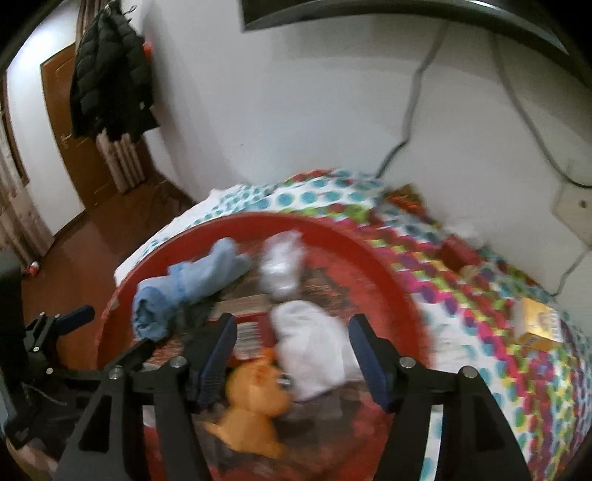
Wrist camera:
sensor-to-surface at (x=295, y=244) distance: 24.2 centimeters
the surface at (x=453, y=122) depth (from camera): 20.8 centimeters
the surface at (x=362, y=383) ↔ the surface at (x=293, y=207) distance: 25.0 centimeters
